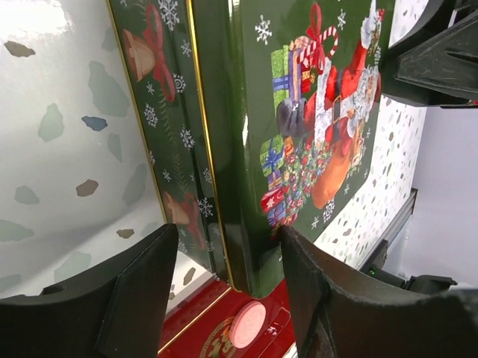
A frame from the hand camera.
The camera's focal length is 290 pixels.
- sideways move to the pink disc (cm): right 1.1
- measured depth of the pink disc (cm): 27.0
